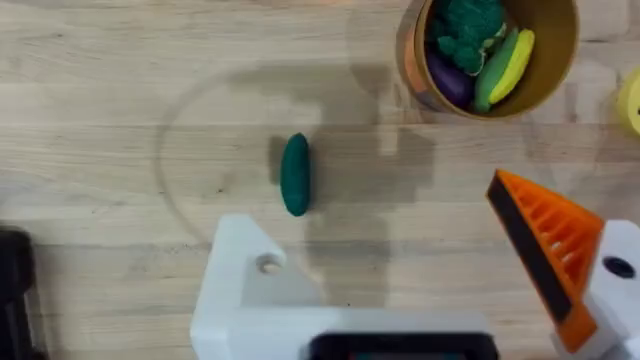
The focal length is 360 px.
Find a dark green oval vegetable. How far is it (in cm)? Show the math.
Pixel: (296, 161)
Endpoints: (295, 134), (295, 215)
Size in pixels = 215 − 134 = 81 px
Physical size ≈ 8.9 cm
Distance = focal length × physical size ÷ size in pixels = 360 × 8.9 ÷ 81 = 39.6 cm
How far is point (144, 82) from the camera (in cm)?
41.1
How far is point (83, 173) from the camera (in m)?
0.42
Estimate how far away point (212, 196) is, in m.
0.42
